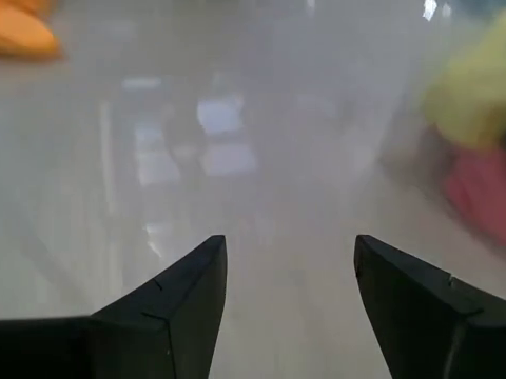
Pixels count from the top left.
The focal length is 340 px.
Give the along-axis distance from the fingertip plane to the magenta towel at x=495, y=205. 101 mm
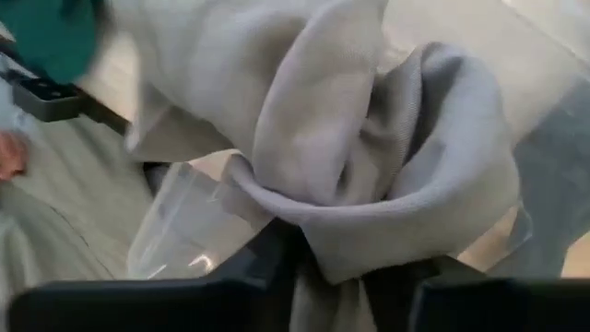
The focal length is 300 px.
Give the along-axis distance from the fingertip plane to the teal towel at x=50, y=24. 243 mm
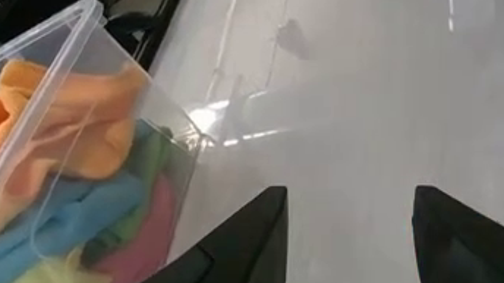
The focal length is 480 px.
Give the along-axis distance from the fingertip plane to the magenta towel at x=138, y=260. 202 mm
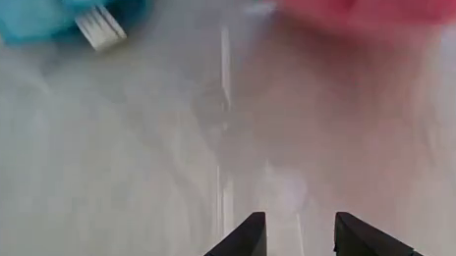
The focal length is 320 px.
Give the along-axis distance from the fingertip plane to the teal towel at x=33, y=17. 104 mm
